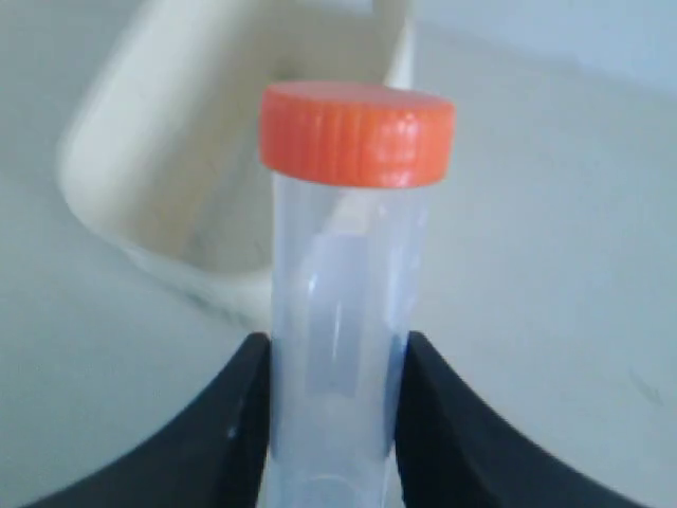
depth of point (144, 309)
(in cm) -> 41.3
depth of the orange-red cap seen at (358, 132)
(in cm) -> 7.6
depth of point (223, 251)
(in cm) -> 42.3
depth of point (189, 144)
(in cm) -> 44.0
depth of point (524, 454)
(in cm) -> 7.1
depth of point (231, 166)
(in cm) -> 45.4
